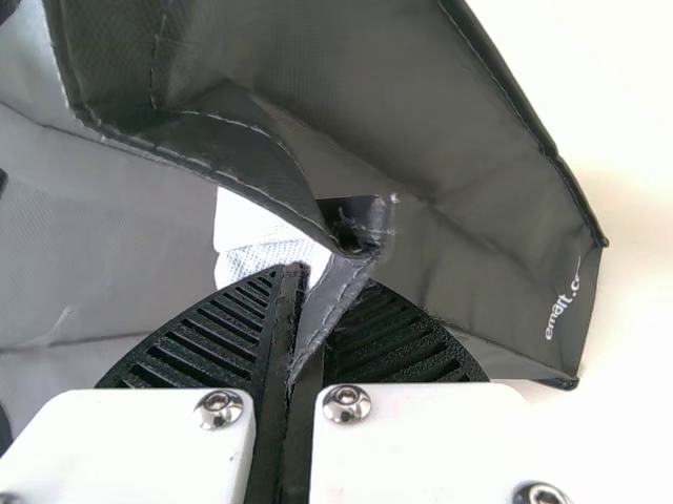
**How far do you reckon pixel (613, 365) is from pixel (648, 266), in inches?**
3.6 in

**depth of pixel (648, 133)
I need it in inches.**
15.4 in

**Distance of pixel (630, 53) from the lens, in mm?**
331 mm

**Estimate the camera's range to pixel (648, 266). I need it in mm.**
350 mm

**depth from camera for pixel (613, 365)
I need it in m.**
0.331 m

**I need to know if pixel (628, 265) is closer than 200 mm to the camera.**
no

